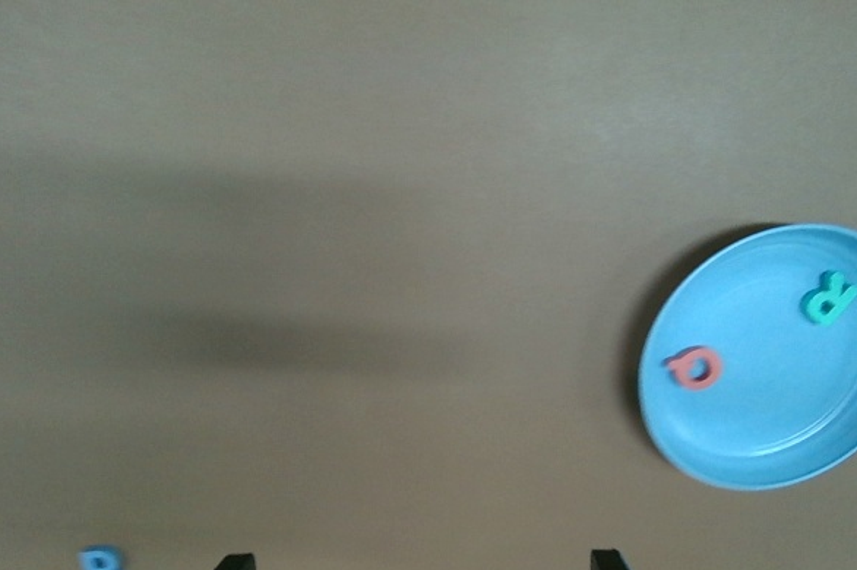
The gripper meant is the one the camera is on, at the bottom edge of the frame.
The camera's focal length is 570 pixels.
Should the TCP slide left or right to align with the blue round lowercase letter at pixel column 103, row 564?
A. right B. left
B

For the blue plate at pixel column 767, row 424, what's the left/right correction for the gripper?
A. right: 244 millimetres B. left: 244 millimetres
A

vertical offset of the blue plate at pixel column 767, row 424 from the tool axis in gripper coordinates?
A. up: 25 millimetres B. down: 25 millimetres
B

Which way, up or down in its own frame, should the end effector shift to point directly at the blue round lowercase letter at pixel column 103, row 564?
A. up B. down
B

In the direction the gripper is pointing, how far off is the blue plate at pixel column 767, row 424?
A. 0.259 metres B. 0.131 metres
A

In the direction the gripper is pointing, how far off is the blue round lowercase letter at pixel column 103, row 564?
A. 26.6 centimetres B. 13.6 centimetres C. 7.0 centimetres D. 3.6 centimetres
A

